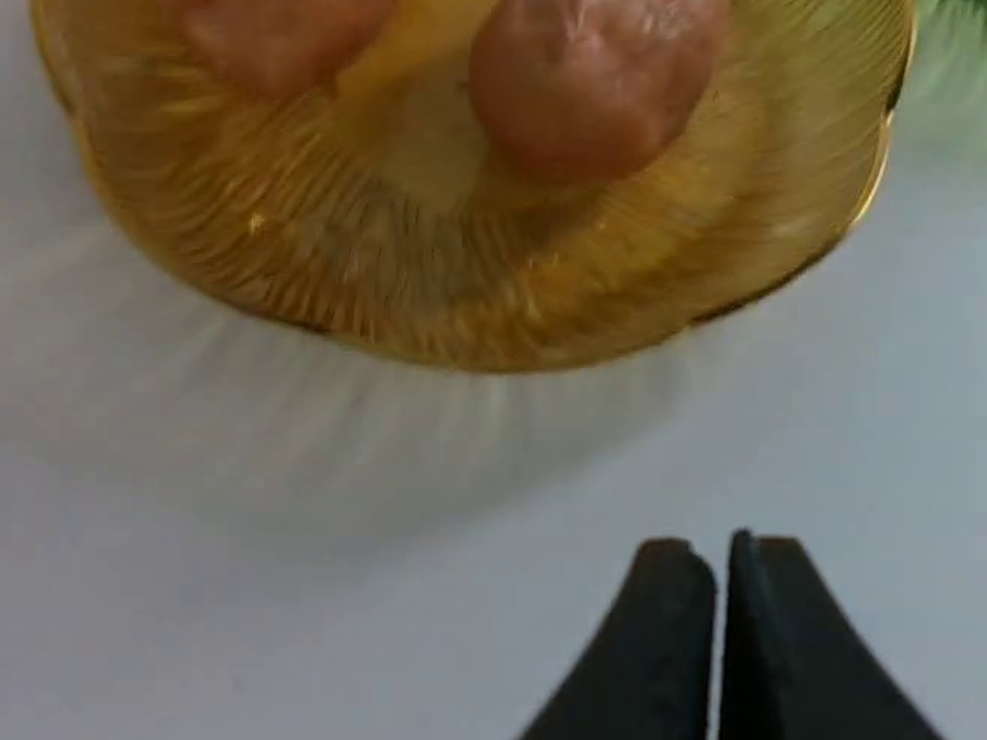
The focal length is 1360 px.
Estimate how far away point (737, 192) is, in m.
0.37
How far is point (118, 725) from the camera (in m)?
0.31
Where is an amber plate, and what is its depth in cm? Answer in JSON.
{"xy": [327, 205], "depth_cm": 34.4}
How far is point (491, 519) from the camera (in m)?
0.35
